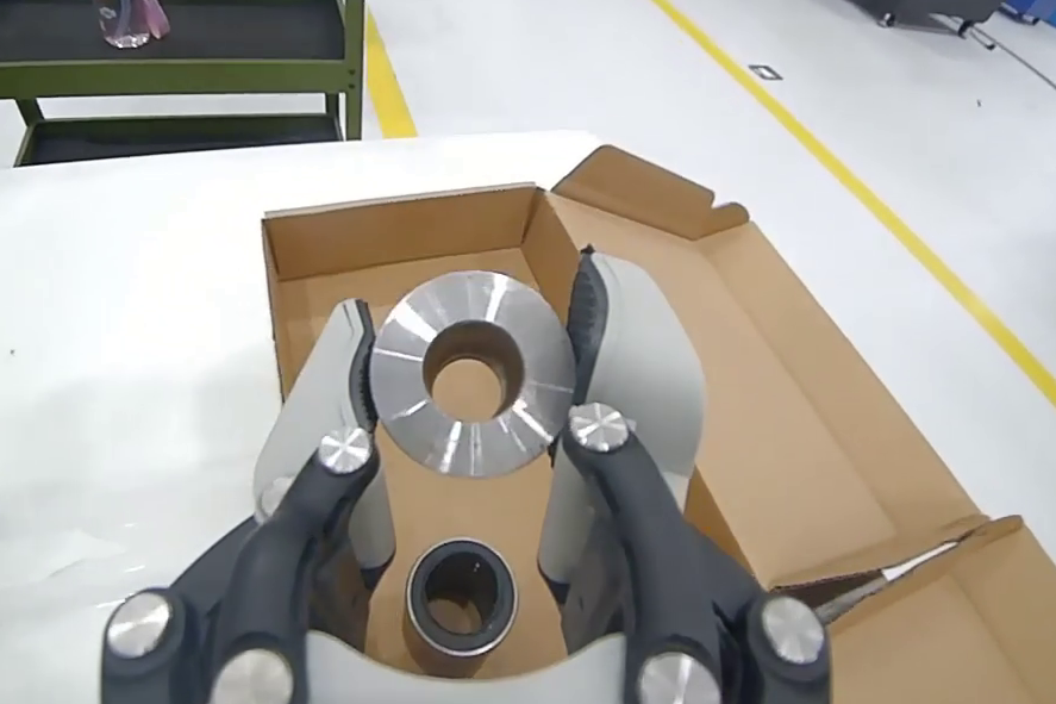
Operator: the green cart or the dark cylindrical bushing nearer to camera
Answer in JSON.
Robot: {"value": "dark cylindrical bushing"}
Operator: Width of the dark cylindrical bushing please. Use centimeters. Answer in JSON.
Robot: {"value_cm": 4.9}
Operator: Work out how far the green cart near (138, 81) is from the dark cylindrical bushing near (460, 599). Use centimeters. Answer in JSON.
Robot: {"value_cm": 89.3}
